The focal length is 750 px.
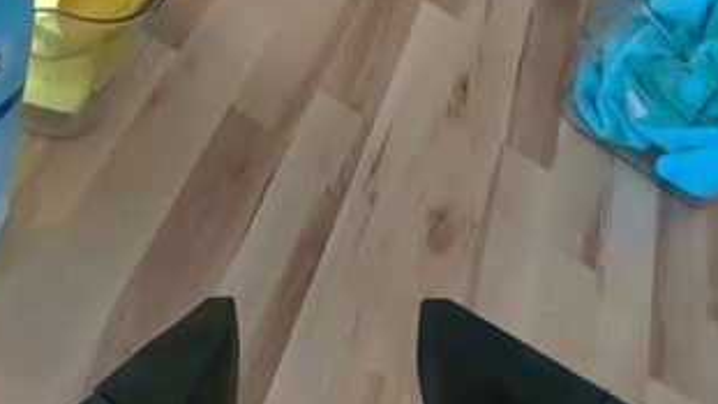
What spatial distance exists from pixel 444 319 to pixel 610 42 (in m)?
0.523

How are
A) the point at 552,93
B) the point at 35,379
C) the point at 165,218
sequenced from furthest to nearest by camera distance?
the point at 552,93
the point at 165,218
the point at 35,379

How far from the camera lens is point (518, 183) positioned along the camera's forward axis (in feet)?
1.738

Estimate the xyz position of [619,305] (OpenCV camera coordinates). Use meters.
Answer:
(0.169, 0.068, 0.513)

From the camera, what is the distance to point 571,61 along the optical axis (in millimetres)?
634

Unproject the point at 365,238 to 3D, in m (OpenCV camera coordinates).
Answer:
(0.003, 0.022, 0.448)

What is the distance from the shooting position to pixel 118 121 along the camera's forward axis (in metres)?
0.412

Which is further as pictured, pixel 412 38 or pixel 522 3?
pixel 522 3

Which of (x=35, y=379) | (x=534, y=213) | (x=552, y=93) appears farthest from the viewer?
(x=552, y=93)

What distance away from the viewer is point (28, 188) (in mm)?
367

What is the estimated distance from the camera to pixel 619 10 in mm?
589

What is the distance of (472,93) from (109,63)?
277mm

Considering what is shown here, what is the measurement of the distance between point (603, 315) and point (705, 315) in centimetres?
9.2

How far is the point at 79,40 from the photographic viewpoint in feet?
1.094

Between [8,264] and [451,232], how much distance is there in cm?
26.4

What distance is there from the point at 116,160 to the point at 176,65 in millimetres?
83

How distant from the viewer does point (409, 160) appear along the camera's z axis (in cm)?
49.6

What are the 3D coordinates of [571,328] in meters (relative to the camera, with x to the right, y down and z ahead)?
(0.130, 0.079, 0.483)

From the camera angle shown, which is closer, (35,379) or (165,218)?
(35,379)

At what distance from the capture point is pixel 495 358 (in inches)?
3.40

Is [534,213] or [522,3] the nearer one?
[534,213]

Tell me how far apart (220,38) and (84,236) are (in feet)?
0.570

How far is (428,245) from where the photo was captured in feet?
1.528
